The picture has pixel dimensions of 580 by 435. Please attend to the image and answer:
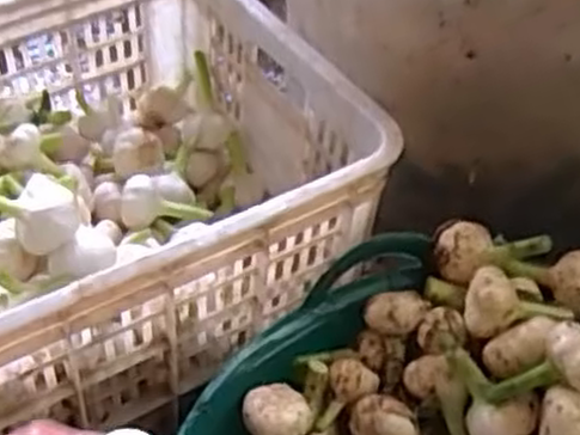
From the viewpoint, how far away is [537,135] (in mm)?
873

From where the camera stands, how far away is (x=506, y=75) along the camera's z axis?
0.833 metres

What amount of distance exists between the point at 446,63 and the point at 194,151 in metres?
0.267

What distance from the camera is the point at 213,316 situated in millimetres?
702

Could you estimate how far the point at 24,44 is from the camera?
2.746 ft

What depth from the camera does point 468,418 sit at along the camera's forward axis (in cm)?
67.1

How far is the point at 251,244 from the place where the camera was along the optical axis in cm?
65.3

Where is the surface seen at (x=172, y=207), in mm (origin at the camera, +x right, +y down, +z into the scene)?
(-110, -9, 816)

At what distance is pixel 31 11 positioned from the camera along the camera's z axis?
827 millimetres

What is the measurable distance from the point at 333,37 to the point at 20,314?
50.6 centimetres

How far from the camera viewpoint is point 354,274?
754mm

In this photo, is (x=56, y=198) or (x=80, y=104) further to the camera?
(x=80, y=104)

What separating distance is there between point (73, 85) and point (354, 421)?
48.3 centimetres

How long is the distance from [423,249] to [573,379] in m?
0.173

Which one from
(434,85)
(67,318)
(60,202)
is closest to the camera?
(67,318)

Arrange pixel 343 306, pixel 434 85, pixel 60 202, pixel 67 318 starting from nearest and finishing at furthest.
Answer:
pixel 67 318
pixel 60 202
pixel 343 306
pixel 434 85

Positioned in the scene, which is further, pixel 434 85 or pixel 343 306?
pixel 434 85

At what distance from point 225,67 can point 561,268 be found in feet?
1.275

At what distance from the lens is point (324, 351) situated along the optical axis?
735 mm

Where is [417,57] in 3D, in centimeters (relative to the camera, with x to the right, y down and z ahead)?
(12.0, -15.0, 86.0)

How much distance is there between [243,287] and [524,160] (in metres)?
0.343

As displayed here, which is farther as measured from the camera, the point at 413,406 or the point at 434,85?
the point at 434,85

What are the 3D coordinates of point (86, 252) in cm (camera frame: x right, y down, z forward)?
(-16.4, 2.9, 69.9)
